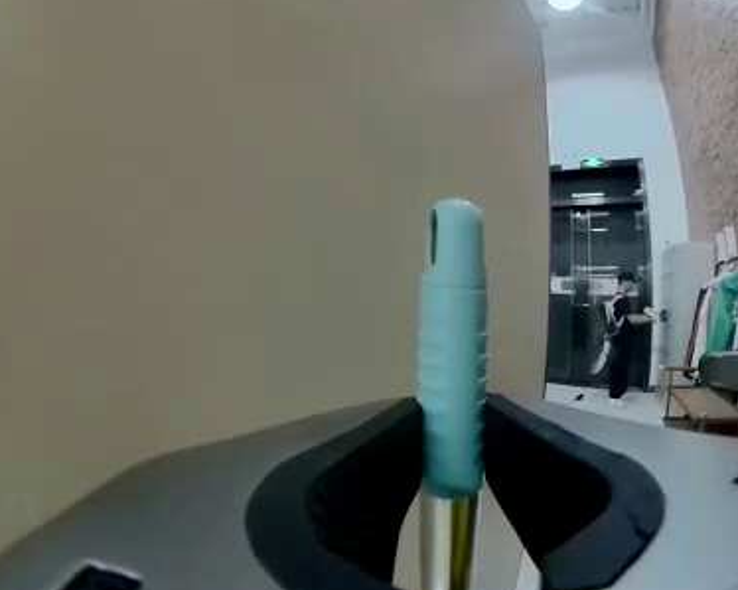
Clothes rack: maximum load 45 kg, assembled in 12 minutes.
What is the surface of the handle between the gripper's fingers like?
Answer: It has a series of horizontal ridges along its side.
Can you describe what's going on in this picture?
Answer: A dark two-fingered gripper holds a teal handle attached to a shiny metal pole, in front of a large plain beige surface. In the background on the right, a person stands near dark glass doors in a white-walled space. Some clothes hang on a rack at the right edge.
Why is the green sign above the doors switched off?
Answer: It isn't off; the green sign above the doors is lit.
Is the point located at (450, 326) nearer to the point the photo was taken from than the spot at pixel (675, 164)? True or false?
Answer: true
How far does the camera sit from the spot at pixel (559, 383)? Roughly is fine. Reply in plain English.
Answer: 361 centimetres.
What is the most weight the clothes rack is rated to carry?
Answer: 45 kg
